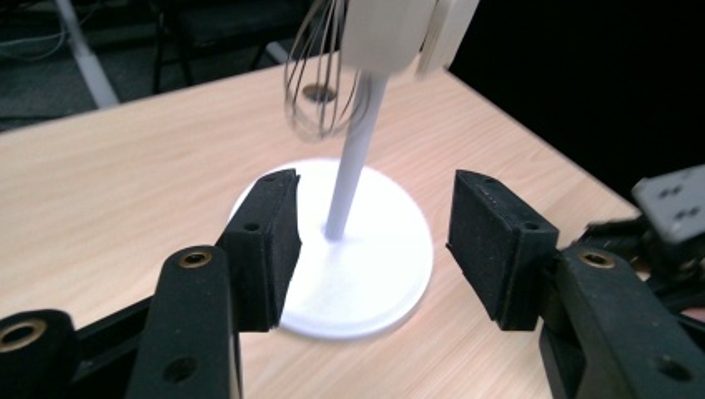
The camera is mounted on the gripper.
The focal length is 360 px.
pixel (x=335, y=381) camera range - 0.289 meters.
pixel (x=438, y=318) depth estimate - 0.340 meters.
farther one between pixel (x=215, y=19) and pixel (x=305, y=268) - Pixel (x=215, y=19).
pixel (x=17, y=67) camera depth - 1.350 meters.
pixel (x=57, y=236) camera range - 0.324 meters.
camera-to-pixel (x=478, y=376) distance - 0.312 meters.
